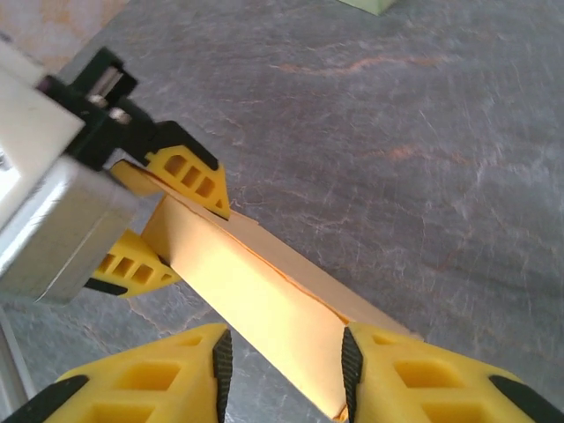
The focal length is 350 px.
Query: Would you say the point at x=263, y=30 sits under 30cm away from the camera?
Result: nope
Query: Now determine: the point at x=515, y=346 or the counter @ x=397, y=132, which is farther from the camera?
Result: the counter @ x=397, y=132
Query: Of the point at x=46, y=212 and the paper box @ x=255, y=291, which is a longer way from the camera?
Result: the paper box @ x=255, y=291
